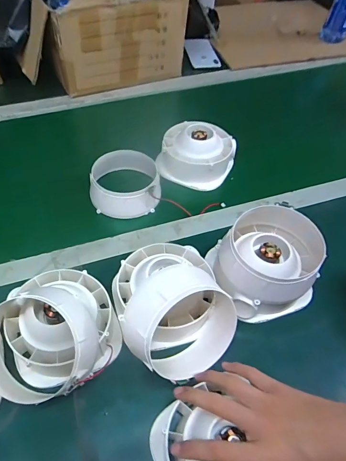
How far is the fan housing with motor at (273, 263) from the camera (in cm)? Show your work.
Opposite edges: (223, 289), (321, 232)
True span ~ 15.7 cm
Span in pixels = sqrt((321 - 223)**2 + (289 - 232)**2) = 113 px
Focal length ~ 320 px
Distance = focal length * true span / span in pixels = 320 * 15.7 / 113 = 44.5 cm
